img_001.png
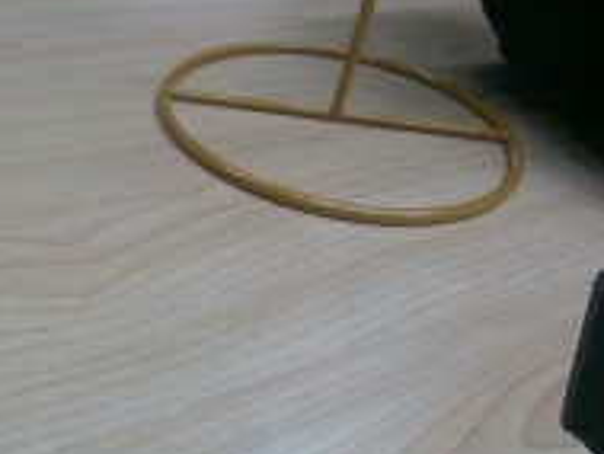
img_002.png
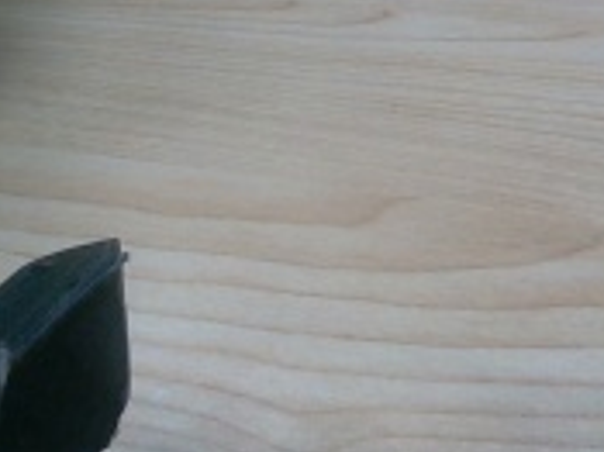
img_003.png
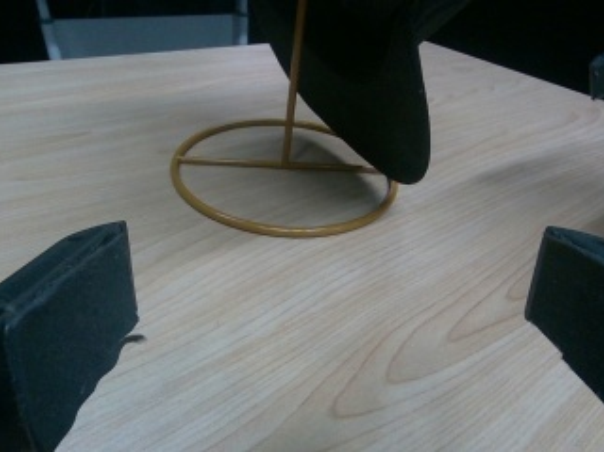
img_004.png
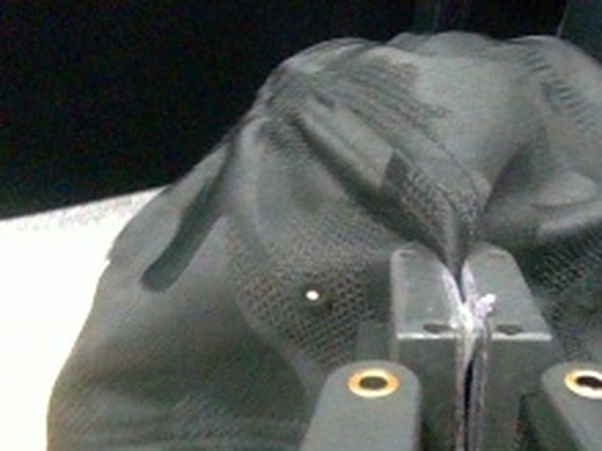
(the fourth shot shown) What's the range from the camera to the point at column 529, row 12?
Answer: 56.4 inches
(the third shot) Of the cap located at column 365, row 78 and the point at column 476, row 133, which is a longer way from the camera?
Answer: the point at column 476, row 133
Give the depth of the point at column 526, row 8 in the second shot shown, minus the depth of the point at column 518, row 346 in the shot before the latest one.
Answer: 3.1 inches
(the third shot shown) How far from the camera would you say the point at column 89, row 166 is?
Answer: 10.8 inches
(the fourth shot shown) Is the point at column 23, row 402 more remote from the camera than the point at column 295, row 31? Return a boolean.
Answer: false
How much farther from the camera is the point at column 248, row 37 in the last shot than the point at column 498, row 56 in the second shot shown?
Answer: 39.7 inches
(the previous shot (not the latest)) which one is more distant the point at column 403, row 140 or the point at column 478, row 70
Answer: the point at column 478, row 70
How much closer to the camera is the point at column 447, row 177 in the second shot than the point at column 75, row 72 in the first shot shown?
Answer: 4.9 inches
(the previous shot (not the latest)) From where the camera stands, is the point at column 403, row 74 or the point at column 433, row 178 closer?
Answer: the point at column 403, row 74
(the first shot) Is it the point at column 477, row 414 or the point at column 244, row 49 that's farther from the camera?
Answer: the point at column 244, row 49
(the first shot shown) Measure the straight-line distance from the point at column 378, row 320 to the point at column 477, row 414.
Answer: 1.5 inches
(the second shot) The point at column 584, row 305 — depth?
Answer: 6.4 inches
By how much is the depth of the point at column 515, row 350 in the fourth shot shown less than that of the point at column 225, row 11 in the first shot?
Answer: 13.6 inches
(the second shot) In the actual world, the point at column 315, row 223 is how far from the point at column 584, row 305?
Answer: 2.6 inches
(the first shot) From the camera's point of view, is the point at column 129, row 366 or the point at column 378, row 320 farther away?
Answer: the point at column 378, row 320
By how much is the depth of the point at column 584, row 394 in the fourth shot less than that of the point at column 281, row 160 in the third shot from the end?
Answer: 5.4 inches
